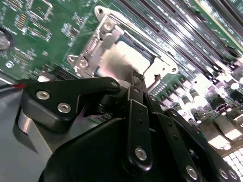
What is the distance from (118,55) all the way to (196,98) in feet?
0.337

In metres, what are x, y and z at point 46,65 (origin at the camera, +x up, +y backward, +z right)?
(0.027, -0.163, -0.081)

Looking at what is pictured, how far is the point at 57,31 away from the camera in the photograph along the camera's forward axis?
143 millimetres

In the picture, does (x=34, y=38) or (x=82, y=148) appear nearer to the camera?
(x=82, y=148)

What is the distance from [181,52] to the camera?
0.150 meters

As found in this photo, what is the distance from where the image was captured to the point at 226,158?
180mm

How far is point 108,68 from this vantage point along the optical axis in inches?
6.07

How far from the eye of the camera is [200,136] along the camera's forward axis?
0.345 feet

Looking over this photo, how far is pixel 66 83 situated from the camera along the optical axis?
8.9 centimetres

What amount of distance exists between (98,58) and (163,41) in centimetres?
6.6

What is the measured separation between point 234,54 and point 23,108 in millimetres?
178

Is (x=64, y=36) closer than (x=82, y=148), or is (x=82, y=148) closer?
(x=82, y=148)

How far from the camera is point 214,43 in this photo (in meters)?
0.143

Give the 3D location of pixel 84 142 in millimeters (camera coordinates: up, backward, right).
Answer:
(-23, -65, -16)

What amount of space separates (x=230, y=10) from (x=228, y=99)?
0.342 ft

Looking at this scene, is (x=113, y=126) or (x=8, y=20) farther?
(x=8, y=20)

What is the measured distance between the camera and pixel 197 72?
0.162m
